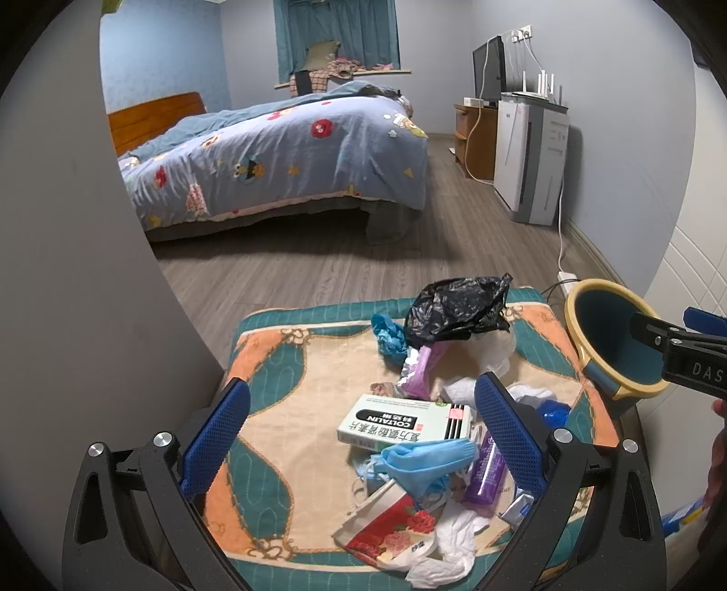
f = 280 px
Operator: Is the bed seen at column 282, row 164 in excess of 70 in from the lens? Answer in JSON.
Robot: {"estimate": false}
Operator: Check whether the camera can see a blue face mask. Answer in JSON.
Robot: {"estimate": true}
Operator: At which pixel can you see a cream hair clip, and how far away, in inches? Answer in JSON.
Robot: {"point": null, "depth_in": null}
